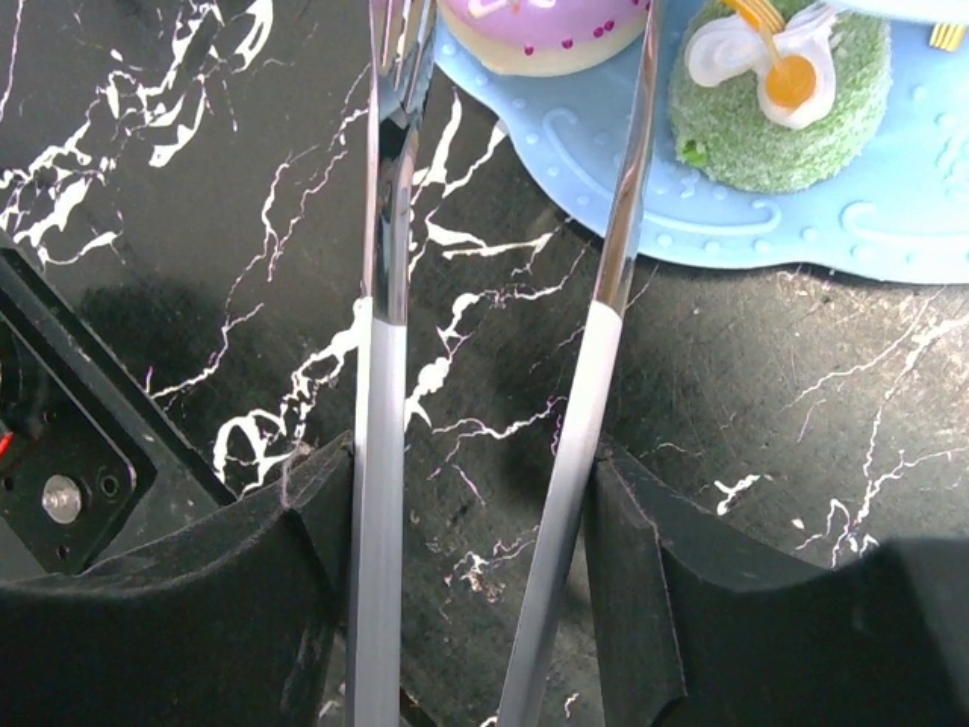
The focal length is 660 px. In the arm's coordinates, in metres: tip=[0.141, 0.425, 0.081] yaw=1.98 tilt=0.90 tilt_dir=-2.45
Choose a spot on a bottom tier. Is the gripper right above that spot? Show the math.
Bottom tier: pixel (925, 197)
Where the gripper would land: (548, 421)
Gap right in the picture ≈ 0.102 m
Gap up in the picture ≈ 0.060 m
Picture right, in the arm's axes = (cos(yaw), sin(yaw)) = (cos(1.98), sin(1.98)) = (-0.398, 0.917)
Picture up, in the arm's axes = (-sin(yaw), cos(yaw)) = (-0.917, -0.398)
Move = gap right × picture right + gap up × picture up = 0.102 × (-0.398, 0.917) + 0.060 × (-0.917, -0.398) = (-0.096, 0.070) m
New position = tip + move = (0.141, 0.425) + (-0.096, 0.070) = (0.045, 0.495) m
Distance to move = √((-0.096)² + 0.070²) = 0.119 m
Lined up (within 0.02 m)? 0.119 ≥ 0.02, so no
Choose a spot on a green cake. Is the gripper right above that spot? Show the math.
Green cake: pixel (778, 84)
Where the gripper would land: (548, 421)
Gap right in the picture ≈ 0.065 m
Gap up in the picture ≈ 0.083 m
Picture right, in the arm's axes = (cos(yaw), sin(yaw)) = (cos(1.98), sin(1.98)) = (-0.398, 0.917)
Picture up, in the arm's axes = (-sin(yaw), cos(yaw)) = (-0.917, -0.398)
Move = gap right × picture right + gap up × picture up = 0.065 × (-0.398, 0.917) + 0.083 × (-0.917, -0.398) = (-0.102, 0.027) m
New position = tip + move = (0.141, 0.425) + (-0.102, 0.027) = (0.039, 0.452) m
Distance to move = √((-0.102)² + 0.027²) = 0.106 m
Lined up (within 0.02 m)? 0.106 ≥ 0.02, so no
